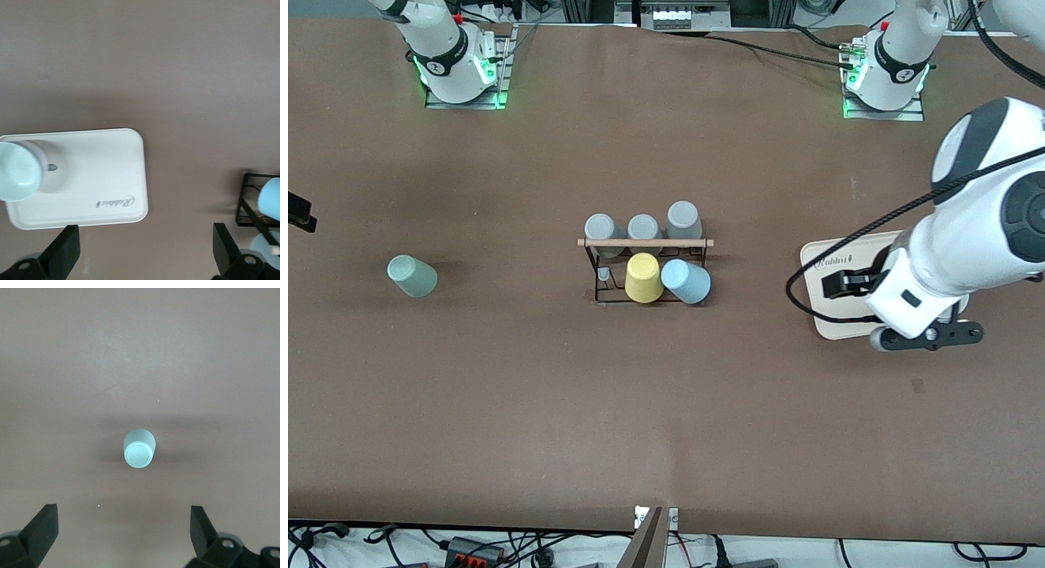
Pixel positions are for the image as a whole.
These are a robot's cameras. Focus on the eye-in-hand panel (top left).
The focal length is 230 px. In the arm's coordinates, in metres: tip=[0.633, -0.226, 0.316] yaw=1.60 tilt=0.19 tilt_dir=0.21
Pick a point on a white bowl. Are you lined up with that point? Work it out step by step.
White bowl: pixel (7, 171)
Where the gripper would land: (151, 130)
Gap right in the image ≈ -0.297 m
Gap up in the image ≈ -0.073 m
Image right, in the arm's axes = (cos(yaw), sin(yaw)) = (cos(1.60), sin(1.60)) = (-0.029, 1.000)
Image up, in the arm's axes = (-sin(yaw), cos(yaw)) = (-1.000, -0.029)
Move = gap right * image right + gap up * image up = -0.297 * (-0.029, 1.000) + (-0.073) * (-1.000, -0.029) = (0.082, -0.295) m
New position = tip + move = (0.633, -0.226) + (0.082, -0.295) = (0.715, -0.521) m
Distance to move = sqrt(0.082^2 + (-0.295)^2) = 0.306 m
Lined up (within 0.02 m)? 0.306 >= 0.02, so no
